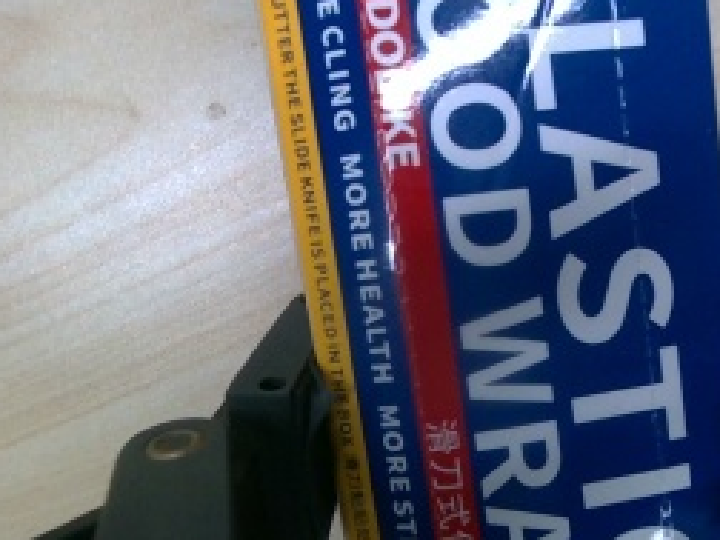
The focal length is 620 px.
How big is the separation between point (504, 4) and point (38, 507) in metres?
0.125

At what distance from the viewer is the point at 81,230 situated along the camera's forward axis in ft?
0.409

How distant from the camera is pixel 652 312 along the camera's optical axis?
2.34 inches

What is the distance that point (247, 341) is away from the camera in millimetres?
126

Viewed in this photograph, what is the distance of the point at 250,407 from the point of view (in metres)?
0.069

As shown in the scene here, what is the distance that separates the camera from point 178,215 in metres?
0.124

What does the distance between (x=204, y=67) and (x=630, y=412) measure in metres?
0.098

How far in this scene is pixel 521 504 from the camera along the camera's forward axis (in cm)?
6.2

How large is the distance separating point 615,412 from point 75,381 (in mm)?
104

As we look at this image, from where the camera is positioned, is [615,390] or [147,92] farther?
[147,92]

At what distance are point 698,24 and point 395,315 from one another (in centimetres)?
4.2

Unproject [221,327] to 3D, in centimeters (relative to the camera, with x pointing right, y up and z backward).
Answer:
(-2.6, -1.1, -12.6)

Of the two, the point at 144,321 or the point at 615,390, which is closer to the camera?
the point at 615,390

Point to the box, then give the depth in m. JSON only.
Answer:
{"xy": [538, 275], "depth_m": 0.059}

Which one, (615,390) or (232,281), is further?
(232,281)

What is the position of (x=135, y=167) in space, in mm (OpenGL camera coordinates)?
(-41, 19, -124)

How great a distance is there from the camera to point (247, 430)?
0.228 feet

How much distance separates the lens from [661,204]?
0.192 feet
